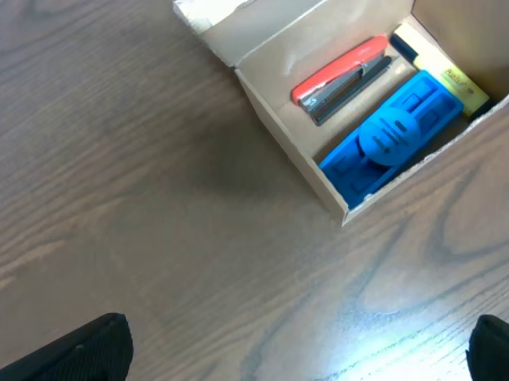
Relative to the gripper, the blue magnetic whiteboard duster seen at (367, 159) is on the right.
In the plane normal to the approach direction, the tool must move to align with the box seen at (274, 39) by 0.6 inches to the left and 2.5 inches up.
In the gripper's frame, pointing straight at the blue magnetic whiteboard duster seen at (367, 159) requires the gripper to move down.
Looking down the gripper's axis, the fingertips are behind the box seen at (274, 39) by 8.7 inches.
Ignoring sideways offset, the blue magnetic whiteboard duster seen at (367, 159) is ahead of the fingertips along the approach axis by 9.3 inches.
